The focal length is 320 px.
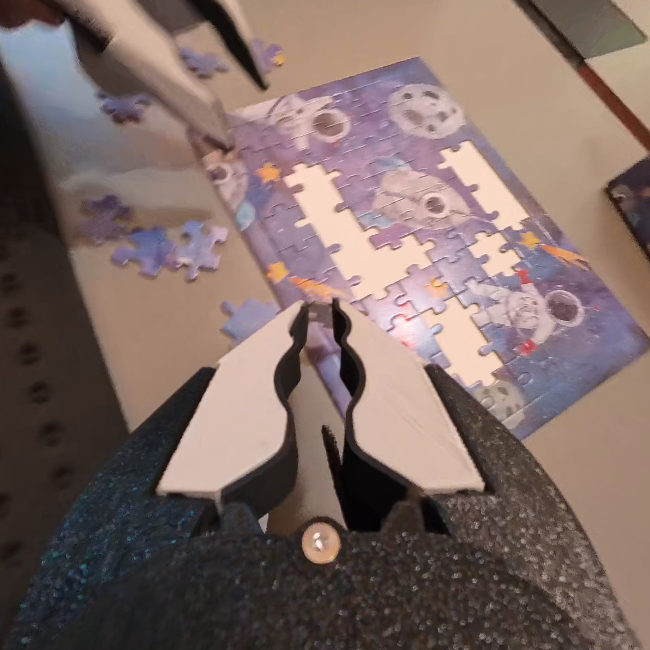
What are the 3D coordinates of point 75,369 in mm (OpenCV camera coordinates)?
(-129, 23, 167)

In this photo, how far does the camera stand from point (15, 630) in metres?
0.045

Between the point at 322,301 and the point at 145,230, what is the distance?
0.125 meters

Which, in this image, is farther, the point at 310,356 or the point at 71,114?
the point at 71,114

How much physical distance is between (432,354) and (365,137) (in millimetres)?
179

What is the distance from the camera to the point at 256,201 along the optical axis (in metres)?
0.230

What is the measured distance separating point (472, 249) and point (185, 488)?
238mm

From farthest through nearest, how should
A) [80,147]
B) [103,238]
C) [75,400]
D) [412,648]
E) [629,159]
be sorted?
[629,159], [80,147], [103,238], [75,400], [412,648]

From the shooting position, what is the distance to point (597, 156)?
0.280m

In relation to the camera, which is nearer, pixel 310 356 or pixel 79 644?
pixel 79 644

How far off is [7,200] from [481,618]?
27.6 centimetres

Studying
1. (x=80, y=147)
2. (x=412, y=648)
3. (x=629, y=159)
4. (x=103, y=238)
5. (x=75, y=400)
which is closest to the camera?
(x=412, y=648)

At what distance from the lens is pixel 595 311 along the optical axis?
22.9 centimetres

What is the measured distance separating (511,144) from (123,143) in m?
0.301

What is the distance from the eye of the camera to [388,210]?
23.9 cm

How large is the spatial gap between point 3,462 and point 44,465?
0.052 ft

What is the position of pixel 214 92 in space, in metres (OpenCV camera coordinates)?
(-0.086, -0.181, 0.259)

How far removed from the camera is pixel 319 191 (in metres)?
0.239

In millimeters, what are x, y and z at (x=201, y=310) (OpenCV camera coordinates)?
(-76, -9, 200)

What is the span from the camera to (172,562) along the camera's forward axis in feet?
0.157

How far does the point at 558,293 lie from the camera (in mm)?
231

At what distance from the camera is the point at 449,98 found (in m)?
0.284
